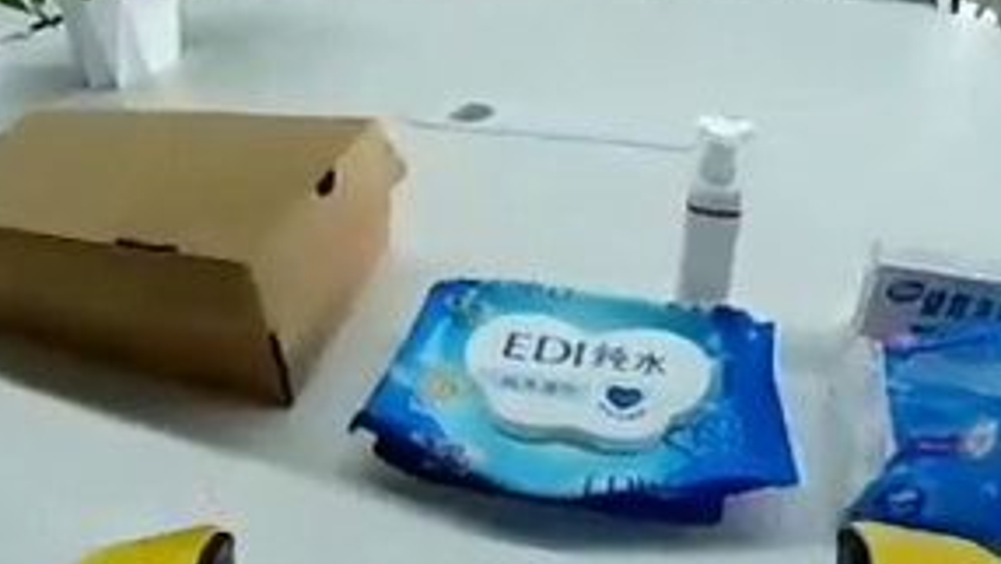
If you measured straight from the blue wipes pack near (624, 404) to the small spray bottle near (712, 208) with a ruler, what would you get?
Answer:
11cm
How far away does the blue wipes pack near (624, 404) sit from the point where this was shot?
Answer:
31cm
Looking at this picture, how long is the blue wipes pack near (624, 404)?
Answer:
18cm
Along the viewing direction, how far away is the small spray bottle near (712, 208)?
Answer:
35cm
